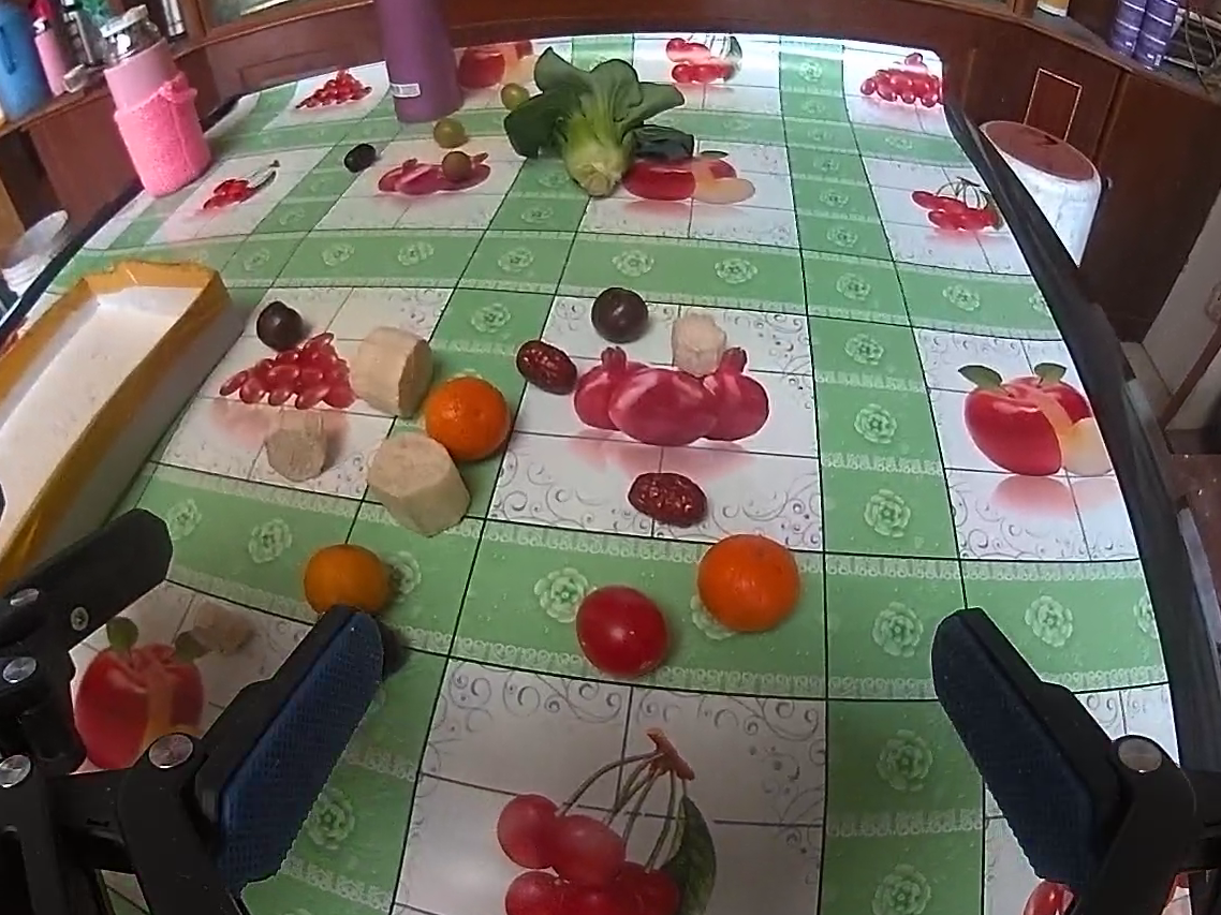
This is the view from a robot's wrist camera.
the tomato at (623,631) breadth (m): 0.03
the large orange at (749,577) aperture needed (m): 0.03
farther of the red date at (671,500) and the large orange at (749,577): red date
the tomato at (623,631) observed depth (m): 0.20
